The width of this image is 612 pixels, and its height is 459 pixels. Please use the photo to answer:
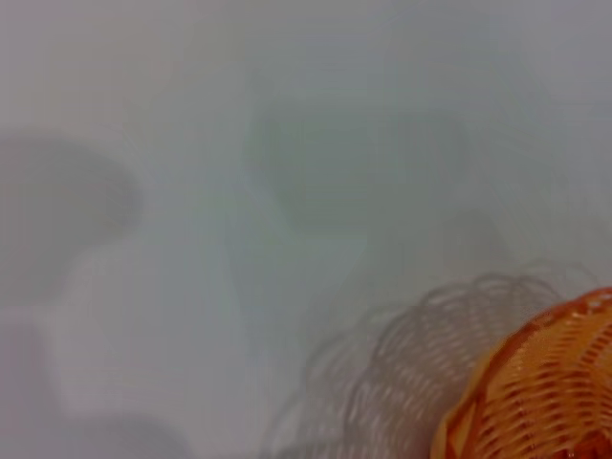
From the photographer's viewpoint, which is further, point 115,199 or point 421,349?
point 421,349

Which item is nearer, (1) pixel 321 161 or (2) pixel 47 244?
(2) pixel 47 244

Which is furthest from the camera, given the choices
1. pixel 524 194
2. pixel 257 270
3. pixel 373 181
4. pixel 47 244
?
pixel 524 194

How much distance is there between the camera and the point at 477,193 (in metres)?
0.279

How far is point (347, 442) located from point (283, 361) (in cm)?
3.8

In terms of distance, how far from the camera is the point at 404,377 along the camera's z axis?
0.230 metres

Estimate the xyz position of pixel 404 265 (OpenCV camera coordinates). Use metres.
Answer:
(0.044, 0.014, 0.244)

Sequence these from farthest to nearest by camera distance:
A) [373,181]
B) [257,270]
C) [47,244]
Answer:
[373,181]
[257,270]
[47,244]

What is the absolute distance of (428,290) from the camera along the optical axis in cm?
24.8

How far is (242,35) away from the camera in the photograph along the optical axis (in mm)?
229

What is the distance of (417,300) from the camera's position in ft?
0.797

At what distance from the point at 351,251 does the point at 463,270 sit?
61 millimetres

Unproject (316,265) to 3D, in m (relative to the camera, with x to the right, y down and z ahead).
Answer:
(0.006, 0.013, 0.221)

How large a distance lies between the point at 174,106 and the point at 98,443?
0.112m

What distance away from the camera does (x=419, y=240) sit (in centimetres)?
25.2

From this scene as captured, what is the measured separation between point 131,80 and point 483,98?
0.181 meters

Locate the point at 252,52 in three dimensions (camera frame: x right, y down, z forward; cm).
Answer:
(-1.8, -7.1, 23.0)

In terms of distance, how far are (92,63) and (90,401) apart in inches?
4.24

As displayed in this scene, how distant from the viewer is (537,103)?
323mm

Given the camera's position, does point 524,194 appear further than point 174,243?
Yes

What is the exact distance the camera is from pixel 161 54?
0.683 ft

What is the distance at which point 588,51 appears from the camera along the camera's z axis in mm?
366

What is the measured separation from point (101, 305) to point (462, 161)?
18.0cm
